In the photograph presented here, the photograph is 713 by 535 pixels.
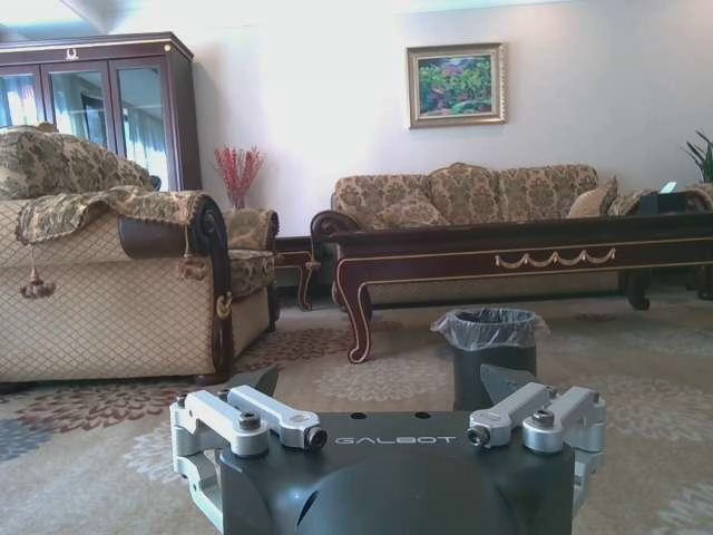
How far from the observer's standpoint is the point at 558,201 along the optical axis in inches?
130.75

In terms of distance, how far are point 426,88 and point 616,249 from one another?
8.088 ft

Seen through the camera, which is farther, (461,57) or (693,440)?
(461,57)

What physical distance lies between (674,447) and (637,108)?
11.704ft

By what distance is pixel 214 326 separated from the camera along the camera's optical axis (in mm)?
1511

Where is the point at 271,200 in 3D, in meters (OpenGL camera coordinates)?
(-0.740, 0.627, -3.733)

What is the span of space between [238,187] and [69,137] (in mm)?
1824

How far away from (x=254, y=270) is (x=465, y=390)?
102.1 cm

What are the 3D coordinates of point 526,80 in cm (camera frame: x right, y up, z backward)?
(138.3, 159.2, -359.9)

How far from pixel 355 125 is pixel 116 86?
184.2cm

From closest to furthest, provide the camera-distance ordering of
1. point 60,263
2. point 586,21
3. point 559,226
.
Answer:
point 60,263 < point 559,226 < point 586,21

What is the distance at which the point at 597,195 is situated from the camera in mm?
2965

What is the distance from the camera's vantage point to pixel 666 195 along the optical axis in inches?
69.73

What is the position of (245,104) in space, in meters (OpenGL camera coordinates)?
(-0.942, 1.418, -3.658)

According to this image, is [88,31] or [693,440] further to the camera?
[88,31]

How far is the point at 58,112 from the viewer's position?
334.9 cm

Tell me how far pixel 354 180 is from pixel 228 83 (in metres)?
1.375

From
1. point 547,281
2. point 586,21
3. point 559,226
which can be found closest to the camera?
point 559,226

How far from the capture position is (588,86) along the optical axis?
11.780 feet

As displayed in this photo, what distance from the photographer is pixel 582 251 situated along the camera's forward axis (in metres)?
1.657

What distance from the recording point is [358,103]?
11.948 ft

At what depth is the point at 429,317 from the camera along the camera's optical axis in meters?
2.501
